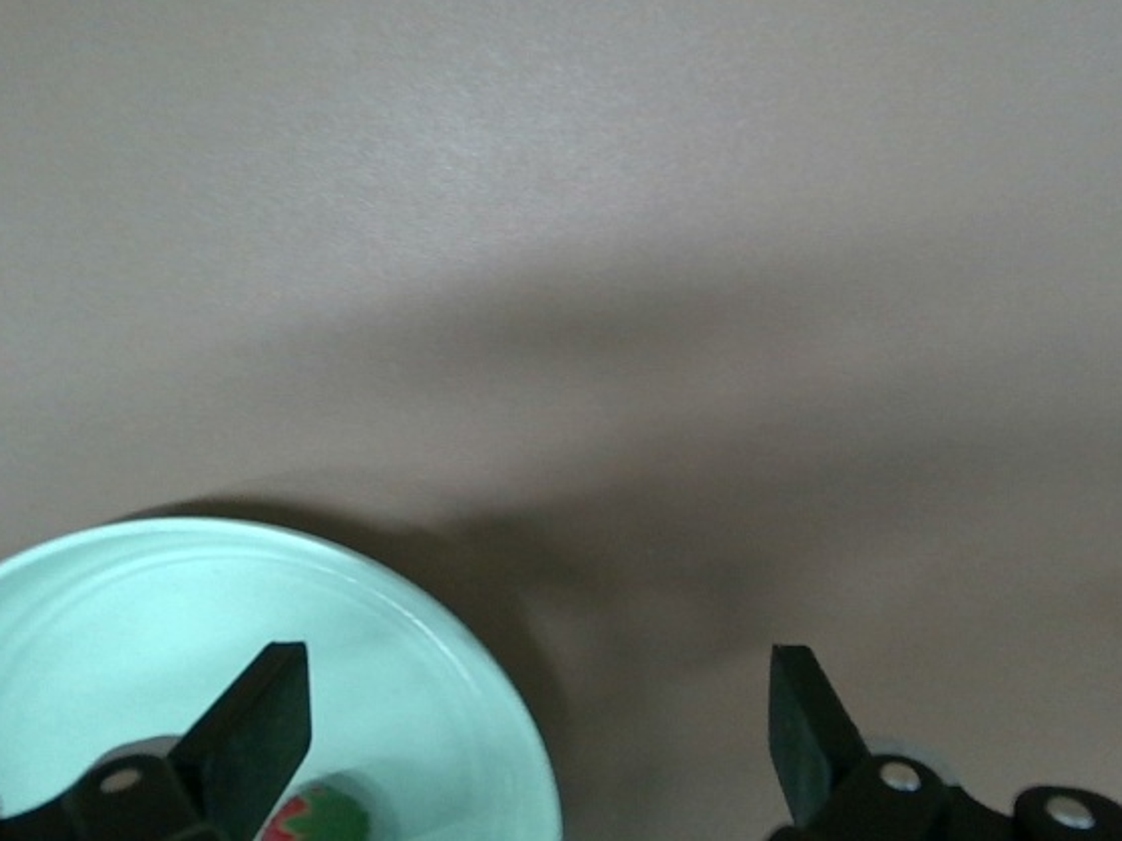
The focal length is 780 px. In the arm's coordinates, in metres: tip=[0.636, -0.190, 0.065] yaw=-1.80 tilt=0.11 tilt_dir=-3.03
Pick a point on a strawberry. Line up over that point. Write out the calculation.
Strawberry: at (318, 811)
Going straight down, the gripper lands at: (547, 526)
Error right in the image ~ -0.071 m
Error up in the image ~ -0.079 m
Image right, in the arm's axes = (cos(yaw), sin(yaw)) = (cos(-1.80), sin(-1.80)) = (-0.227, -0.974)
Image up, in the arm's axes = (-sin(yaw), cos(yaw)) = (0.974, -0.227)
Move = error right * image right + error up * image up = -0.071 * (-0.227, -0.974) + (-0.079) * (0.974, -0.227) = (-0.061, 0.087) m
New position = tip + move = (0.636, -0.190) + (-0.061, 0.087) = (0.575, -0.103) m
Length of the move = sqrt((-0.061)**2 + 0.087**2) = 0.106 m
Lined up before the move (within 0.02 m)? 0.106 >= 0.02, so no
